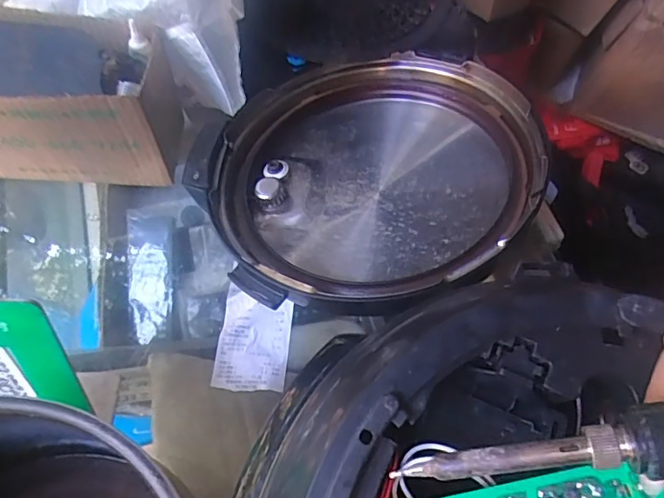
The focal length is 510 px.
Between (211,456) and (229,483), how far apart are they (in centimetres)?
2.7

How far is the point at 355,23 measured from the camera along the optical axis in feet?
1.635

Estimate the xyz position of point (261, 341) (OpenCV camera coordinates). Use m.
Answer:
(-0.057, 0.075, 0.425)

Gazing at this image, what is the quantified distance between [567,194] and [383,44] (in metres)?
0.851

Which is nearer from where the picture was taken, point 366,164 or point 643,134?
point 366,164

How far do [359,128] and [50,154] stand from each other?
0.887 ft

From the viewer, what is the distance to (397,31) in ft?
1.594

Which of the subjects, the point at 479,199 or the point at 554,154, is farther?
the point at 554,154

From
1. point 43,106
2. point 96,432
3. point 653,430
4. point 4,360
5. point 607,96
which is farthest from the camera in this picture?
point 607,96

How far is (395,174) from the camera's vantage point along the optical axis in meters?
0.449

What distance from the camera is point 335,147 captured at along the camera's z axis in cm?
47.8

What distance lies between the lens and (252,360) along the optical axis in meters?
0.415

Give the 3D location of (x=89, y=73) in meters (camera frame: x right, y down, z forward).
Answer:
(-0.196, -0.143, 0.427)

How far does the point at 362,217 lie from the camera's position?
43.1cm

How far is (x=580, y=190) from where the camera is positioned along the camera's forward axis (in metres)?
1.151

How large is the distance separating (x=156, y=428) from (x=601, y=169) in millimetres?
1078

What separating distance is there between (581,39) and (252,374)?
86.7 cm

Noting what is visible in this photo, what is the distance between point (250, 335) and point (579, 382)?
27.9 centimetres

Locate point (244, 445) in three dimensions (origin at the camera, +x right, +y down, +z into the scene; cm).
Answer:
(-6.7, 15.2, 40.8)

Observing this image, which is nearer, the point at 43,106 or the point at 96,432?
the point at 96,432

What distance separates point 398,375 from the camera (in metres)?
0.199

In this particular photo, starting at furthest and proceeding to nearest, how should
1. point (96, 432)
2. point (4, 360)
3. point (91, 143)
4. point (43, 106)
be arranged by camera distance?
point (91, 143) → point (43, 106) → point (4, 360) → point (96, 432)

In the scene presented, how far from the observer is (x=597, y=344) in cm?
20.8
